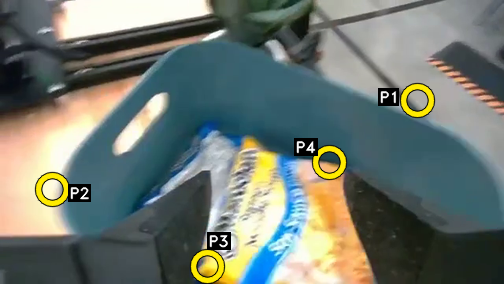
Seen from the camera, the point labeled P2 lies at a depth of 25.8 cm.
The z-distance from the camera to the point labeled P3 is 19.0 cm.
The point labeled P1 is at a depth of 162.5 cm.
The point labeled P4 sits 27.1 cm from the camera.
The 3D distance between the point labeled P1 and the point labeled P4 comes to 169.9 cm.
